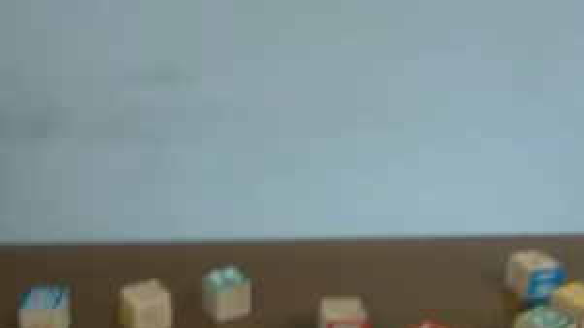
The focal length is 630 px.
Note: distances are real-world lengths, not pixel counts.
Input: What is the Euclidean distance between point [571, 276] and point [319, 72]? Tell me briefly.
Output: Just about 12.0 inches.
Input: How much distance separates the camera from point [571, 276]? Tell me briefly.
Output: Maybe 24.0 inches.
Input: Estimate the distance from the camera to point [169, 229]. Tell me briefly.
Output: 25.4 inches or so.
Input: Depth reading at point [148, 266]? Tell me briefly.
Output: Looks like 23.3 inches.
